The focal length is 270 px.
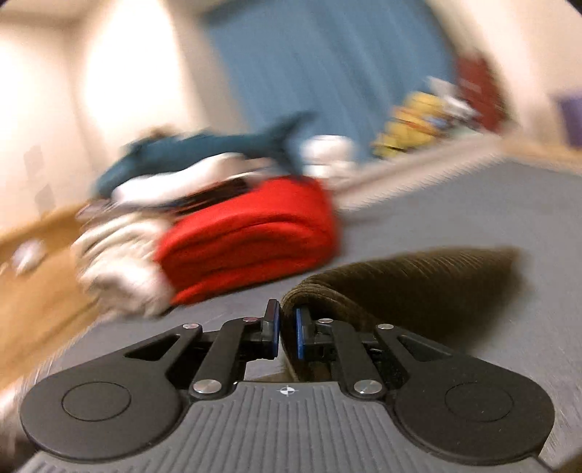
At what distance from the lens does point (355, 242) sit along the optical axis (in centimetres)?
84.5

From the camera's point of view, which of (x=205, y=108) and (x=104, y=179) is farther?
(x=205, y=108)

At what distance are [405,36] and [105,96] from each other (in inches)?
90.10

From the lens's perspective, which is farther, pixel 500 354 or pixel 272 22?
pixel 272 22

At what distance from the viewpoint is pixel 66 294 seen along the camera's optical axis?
998mm

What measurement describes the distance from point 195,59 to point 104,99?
2.525 ft

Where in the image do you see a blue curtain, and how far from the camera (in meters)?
(327, 66), 1.691 meters

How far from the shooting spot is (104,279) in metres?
1.009

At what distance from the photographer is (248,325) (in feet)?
0.311

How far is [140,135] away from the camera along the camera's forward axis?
4.777 feet

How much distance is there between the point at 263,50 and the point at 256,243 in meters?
1.888

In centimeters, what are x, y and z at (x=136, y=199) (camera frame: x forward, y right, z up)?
(102.1, -64.7, 20.0)

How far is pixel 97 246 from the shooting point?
104.3 centimetres

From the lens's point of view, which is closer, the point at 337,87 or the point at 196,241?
the point at 196,241

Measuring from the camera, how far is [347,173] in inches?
49.22

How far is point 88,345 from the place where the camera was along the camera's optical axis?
35.28 inches

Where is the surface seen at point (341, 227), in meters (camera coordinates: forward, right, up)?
(1.045, 0.201, 0.073)

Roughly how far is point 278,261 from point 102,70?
7.104 feet
